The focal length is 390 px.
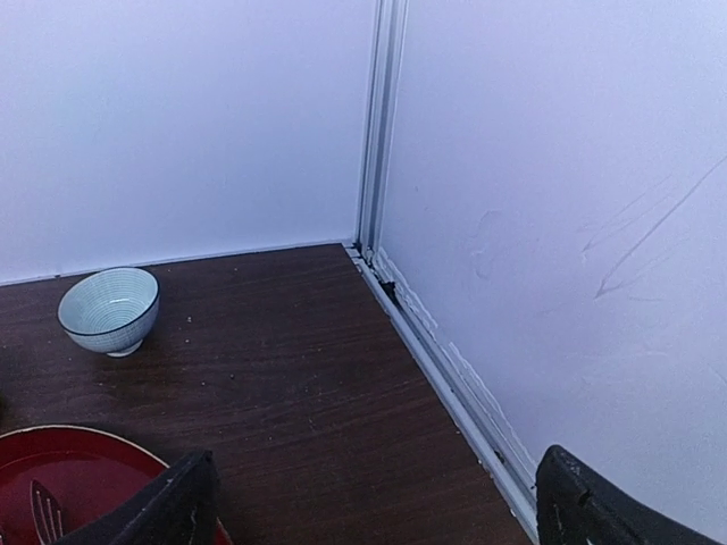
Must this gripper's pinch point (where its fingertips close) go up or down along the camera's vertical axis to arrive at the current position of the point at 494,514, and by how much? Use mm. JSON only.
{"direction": "down", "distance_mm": 130}

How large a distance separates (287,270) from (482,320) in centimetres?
25.6

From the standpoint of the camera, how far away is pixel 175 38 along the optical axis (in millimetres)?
367

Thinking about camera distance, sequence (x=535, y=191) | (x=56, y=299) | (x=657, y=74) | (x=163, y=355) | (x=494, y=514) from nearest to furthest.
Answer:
(x=657, y=74) → (x=494, y=514) → (x=535, y=191) → (x=163, y=355) → (x=56, y=299)

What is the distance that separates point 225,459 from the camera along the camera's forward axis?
0.261 metres

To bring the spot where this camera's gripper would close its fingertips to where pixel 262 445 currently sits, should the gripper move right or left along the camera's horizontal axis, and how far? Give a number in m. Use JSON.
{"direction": "left", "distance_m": 0.086}

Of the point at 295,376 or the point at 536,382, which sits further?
the point at 295,376

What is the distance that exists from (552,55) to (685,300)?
197 mm

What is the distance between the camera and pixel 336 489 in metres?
0.253

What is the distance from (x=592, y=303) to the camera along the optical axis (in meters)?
0.243

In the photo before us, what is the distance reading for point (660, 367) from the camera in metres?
0.189

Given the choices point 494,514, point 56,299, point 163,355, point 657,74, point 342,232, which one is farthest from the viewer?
point 342,232

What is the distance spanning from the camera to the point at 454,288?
1.342ft

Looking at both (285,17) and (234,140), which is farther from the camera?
(234,140)

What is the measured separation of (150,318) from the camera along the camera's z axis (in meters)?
0.319

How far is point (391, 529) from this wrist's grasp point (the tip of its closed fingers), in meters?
0.187

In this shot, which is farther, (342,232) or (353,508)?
(342,232)

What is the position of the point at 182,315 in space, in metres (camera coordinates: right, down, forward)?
(-0.210, 0.050, 0.398)

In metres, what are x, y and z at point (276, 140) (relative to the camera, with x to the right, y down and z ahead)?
(-0.124, -0.174, 0.486)

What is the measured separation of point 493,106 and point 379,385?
0.276 metres

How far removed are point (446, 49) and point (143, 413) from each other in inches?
18.22

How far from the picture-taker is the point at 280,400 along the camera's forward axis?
32.0cm

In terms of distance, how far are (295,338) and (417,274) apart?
7.09 inches

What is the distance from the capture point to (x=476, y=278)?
374 millimetres

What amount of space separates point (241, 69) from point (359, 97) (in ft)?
0.542

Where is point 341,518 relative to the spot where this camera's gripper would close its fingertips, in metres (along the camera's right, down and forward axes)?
(-0.021, 0.120, 0.141)

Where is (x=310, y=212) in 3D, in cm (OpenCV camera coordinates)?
(-8.6, -8.5, 56.1)
